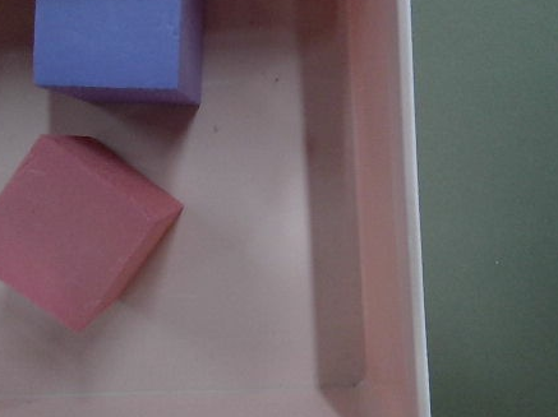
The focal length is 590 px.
0.1 m: is point x=268, y=5 farther than that from the camera? (Y/N) -> Y
At what distance from the camera does point x=5, y=319 appear? -> 0.312 m
How far away does point x=305, y=8 sit from the point where this was shot? -> 0.295 m
Report the depth value at point x=54, y=337. -> 0.312 m
Point x=427, y=287 or point x=143, y=50, farther from camera? -> Point x=427, y=287
